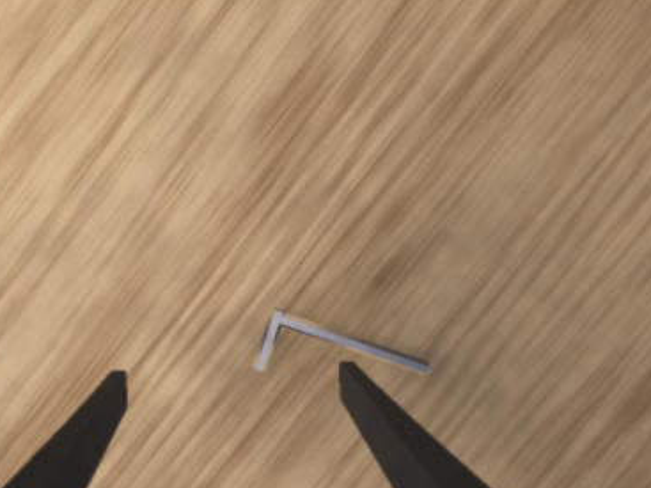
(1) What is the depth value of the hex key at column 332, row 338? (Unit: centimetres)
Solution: 18.4 cm
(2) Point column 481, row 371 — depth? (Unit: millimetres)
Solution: 202 mm
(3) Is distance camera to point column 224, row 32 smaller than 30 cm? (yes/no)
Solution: yes
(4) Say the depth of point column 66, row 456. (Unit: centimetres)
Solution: 7.0 cm
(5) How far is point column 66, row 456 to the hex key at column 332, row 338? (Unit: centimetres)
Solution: 12.3 cm
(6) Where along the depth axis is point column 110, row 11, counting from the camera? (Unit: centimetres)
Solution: 16.3 cm
